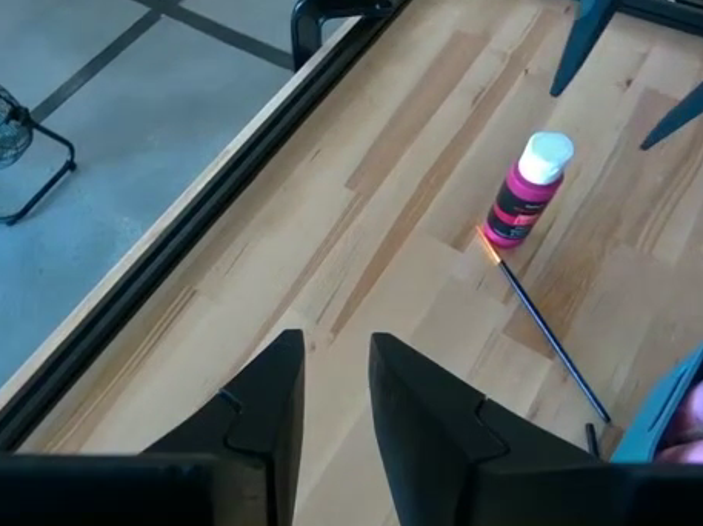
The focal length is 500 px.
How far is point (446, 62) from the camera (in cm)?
48.1
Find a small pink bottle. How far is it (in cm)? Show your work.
Location: (534, 179)
Opposite edges: (508, 176), (548, 201)
Apparent size = sqrt((548 - 508)**2 + (201 - 176)**2) = 47 px
True size ~ 3.1 cm
Distance = focal length * true size / apparent size = 500 * 3.1 / 47 = 33.0 cm
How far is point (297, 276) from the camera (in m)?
0.389
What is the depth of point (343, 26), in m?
0.493
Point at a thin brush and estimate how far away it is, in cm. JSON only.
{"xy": [494, 256], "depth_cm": 38.0}
